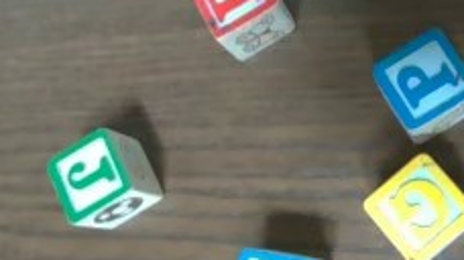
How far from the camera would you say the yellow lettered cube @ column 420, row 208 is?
0.235 meters

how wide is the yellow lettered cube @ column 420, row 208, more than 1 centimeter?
Yes

